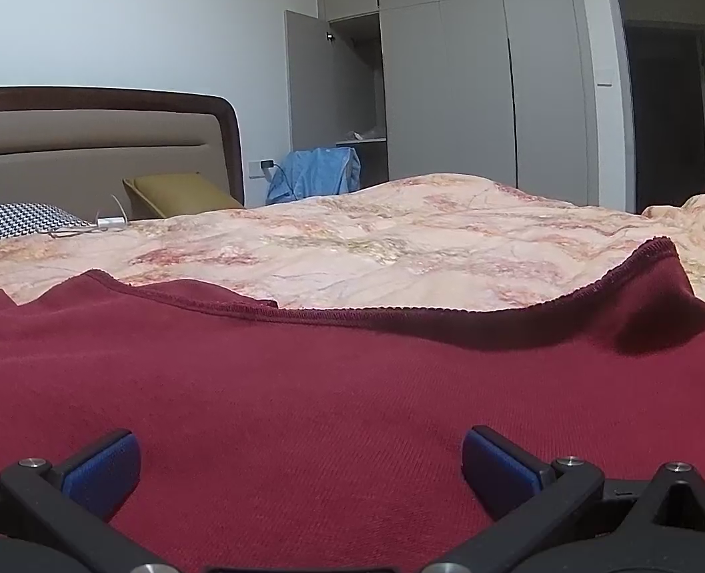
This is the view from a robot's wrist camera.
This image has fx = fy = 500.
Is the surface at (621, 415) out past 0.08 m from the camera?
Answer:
yes
